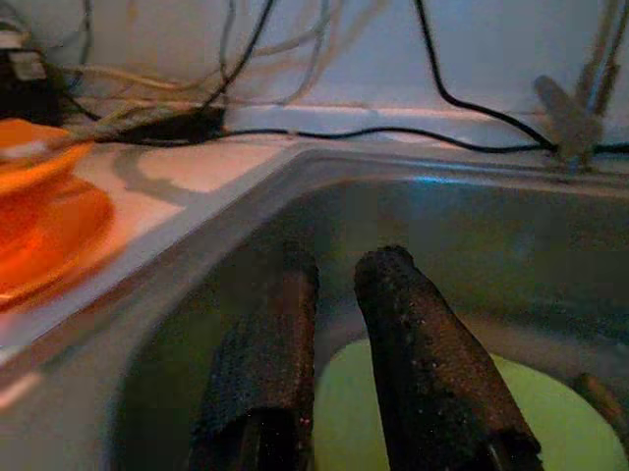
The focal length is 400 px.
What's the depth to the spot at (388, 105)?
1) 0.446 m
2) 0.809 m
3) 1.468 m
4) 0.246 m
1)

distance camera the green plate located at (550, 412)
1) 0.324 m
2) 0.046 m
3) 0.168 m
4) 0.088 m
1)

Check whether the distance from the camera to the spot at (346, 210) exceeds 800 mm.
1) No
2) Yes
1)

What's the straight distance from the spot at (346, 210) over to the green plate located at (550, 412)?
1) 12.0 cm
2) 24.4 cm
2)

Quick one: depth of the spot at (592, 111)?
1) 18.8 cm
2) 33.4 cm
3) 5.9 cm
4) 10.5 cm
2)

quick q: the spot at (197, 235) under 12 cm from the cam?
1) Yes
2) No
2)

